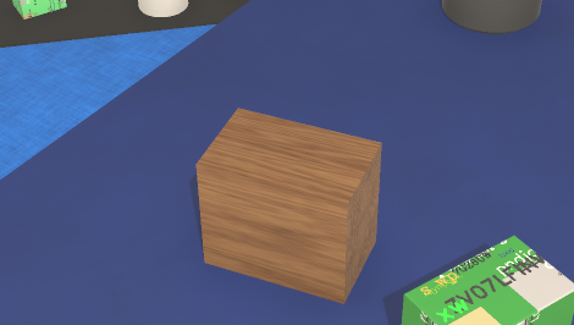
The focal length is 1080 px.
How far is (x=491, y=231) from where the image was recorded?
2.066 ft

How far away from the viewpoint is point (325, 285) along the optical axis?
1.914 ft

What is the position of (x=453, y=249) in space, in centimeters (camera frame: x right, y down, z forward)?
(9.6, 5.0, 61.8)

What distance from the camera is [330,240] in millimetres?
560

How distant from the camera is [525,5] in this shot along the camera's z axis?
2.548ft

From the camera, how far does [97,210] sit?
2.124 feet

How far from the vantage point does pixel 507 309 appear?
20.11 inches

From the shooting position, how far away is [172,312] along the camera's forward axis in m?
0.583

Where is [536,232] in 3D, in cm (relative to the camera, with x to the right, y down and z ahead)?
(14.5, 4.1, 62.9)

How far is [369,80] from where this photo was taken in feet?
2.456

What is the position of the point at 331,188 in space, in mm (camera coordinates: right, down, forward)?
(23, 13, 549)

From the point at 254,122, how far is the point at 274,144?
0.073 feet

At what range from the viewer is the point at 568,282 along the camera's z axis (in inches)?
20.63
